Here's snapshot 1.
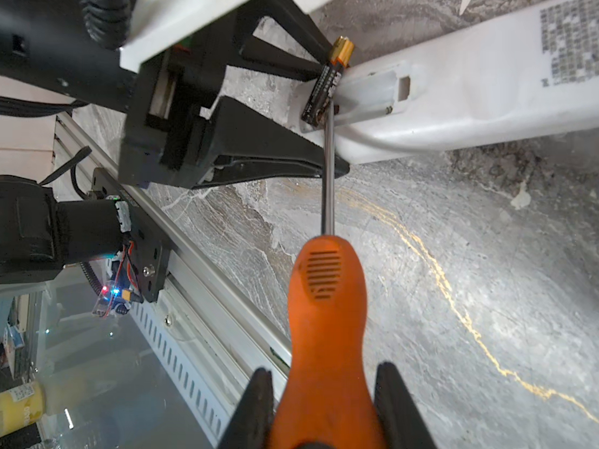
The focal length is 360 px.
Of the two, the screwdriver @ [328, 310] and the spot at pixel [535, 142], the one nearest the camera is the screwdriver @ [328, 310].
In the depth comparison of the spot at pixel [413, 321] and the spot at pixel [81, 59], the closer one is the spot at pixel [81, 59].
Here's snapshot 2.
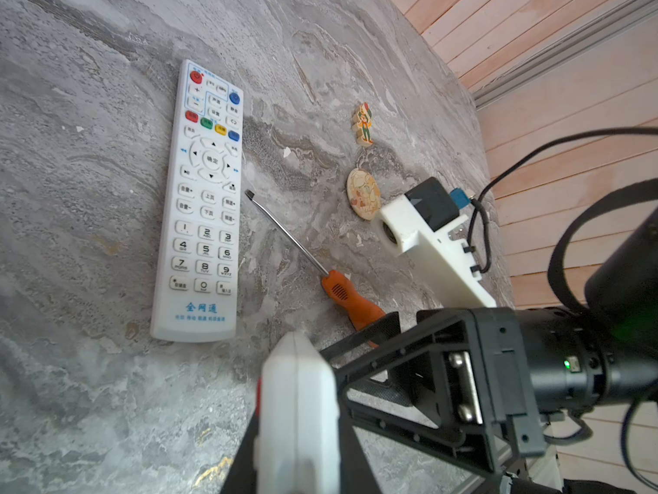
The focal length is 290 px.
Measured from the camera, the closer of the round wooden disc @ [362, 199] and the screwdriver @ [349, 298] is the screwdriver.
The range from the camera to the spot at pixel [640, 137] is 646 mm.
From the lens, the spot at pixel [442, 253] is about 191 mm away.
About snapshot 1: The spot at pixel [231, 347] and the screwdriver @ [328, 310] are 233 mm apart.
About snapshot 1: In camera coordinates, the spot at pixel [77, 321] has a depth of 580 mm.
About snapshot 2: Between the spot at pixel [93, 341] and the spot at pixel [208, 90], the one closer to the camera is the spot at pixel [93, 341].
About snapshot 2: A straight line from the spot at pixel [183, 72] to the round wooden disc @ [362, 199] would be 208 mm long.
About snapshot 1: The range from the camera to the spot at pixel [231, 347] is 312 mm.
